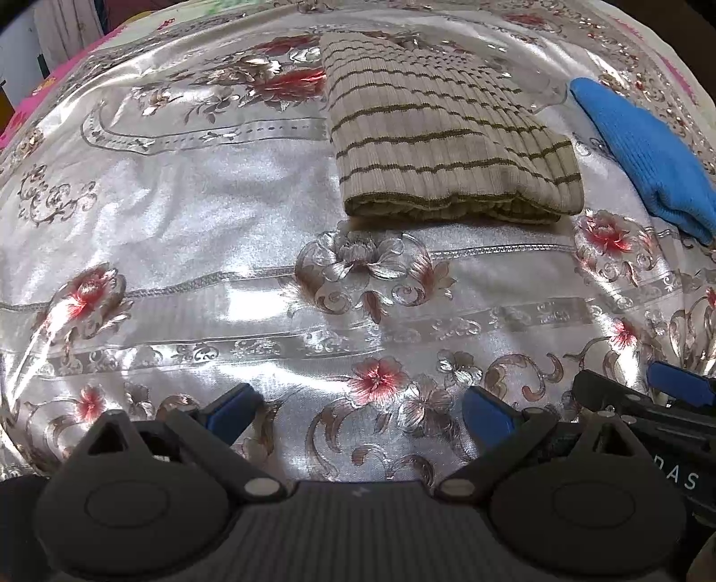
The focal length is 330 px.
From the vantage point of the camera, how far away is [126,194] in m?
0.232

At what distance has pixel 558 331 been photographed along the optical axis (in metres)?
0.180

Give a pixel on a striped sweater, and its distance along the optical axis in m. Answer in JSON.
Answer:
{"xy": [439, 148], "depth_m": 0.205}

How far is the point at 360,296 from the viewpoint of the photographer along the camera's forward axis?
0.618ft

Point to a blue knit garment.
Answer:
(645, 156)

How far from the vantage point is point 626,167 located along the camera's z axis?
250mm

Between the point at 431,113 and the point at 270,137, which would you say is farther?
the point at 270,137

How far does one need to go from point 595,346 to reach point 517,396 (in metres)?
0.078

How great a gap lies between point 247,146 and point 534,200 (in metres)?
0.232

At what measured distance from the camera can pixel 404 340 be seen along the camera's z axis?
172 mm

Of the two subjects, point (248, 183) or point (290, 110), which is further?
point (290, 110)

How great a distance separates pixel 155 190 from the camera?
0.233 m

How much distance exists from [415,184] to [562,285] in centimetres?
12.1

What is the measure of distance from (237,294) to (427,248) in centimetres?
12.1

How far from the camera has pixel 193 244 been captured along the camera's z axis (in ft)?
0.684

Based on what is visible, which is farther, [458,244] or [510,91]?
[510,91]

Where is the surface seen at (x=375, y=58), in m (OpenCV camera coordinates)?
(0.014, -0.224, 0.238)

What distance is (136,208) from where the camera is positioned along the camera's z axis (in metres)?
0.226

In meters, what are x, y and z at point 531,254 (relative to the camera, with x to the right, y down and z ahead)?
(0.119, -0.038, 0.210)
